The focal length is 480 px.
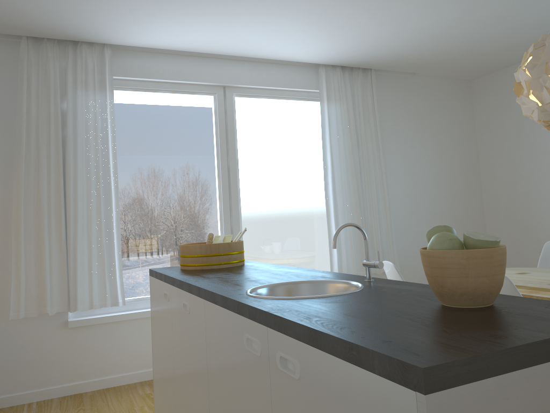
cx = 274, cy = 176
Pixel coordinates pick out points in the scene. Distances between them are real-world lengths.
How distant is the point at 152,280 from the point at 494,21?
131 inches

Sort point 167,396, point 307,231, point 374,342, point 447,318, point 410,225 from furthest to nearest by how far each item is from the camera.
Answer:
point 410,225, point 307,231, point 167,396, point 447,318, point 374,342

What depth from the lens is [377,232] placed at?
15.5 ft

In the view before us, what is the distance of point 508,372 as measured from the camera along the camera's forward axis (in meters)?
0.79

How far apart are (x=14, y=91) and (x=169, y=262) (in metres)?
1.81

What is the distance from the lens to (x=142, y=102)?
411 centimetres

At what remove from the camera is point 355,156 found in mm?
4733

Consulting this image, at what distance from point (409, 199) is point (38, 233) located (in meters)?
3.54

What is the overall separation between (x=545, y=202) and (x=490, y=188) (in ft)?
2.24

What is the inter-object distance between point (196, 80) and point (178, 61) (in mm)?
230

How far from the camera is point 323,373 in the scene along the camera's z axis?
3.26ft

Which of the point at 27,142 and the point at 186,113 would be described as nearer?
the point at 27,142

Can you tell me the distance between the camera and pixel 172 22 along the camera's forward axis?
3.53m

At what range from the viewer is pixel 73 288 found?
11.6 ft

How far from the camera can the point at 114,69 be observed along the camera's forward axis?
3949mm

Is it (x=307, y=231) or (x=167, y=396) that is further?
(x=307, y=231)

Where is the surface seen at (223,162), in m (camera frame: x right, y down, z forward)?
(-0.47, -0.13, 4.31)

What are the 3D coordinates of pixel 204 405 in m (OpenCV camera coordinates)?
(-0.27, 0.88, 1.82)

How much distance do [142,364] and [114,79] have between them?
7.65 feet

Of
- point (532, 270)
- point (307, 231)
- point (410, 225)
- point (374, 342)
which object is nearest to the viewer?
point (374, 342)

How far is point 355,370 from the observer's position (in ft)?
2.91

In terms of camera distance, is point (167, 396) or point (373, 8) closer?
point (167, 396)

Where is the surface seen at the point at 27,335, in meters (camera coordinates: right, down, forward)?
(-1.81, 1.16, 3.47)
